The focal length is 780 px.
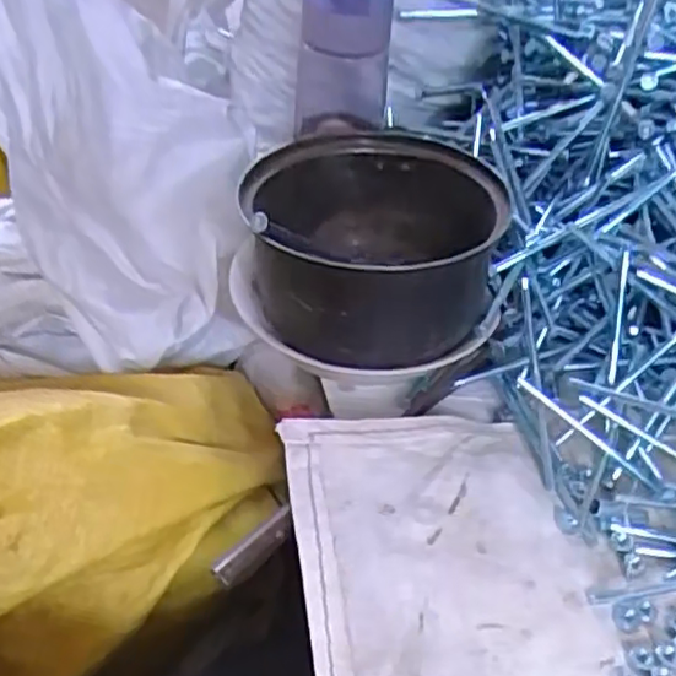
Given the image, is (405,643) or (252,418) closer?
(405,643)

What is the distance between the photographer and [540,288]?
54.1 centimetres

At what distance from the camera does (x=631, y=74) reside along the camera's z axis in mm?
526

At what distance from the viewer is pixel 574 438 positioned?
515mm

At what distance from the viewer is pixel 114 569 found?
47.0 centimetres

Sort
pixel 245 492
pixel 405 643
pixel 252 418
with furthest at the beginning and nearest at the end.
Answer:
pixel 252 418
pixel 245 492
pixel 405 643

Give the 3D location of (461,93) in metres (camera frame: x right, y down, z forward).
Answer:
(0.099, -0.195, 0.629)

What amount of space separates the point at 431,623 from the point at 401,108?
1.330 feet

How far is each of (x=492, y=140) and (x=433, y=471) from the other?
9.40 inches

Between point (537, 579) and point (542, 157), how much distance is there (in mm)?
307

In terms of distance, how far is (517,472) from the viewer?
496 mm

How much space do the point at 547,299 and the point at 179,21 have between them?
0.431m

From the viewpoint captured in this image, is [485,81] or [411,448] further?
[485,81]

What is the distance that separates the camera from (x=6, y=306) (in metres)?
0.551

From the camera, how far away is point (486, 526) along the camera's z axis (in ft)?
1.474

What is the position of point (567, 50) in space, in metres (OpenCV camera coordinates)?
(0.153, -0.191, 0.523)

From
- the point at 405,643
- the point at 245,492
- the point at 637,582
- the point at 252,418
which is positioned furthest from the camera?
the point at 252,418

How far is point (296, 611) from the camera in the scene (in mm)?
601

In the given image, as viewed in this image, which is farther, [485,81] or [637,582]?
[485,81]

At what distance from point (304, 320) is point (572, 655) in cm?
23.7

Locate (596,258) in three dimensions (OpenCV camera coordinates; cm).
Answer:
(17.3, -5.3, 51.9)

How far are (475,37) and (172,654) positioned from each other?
51.3cm

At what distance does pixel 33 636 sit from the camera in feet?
1.514
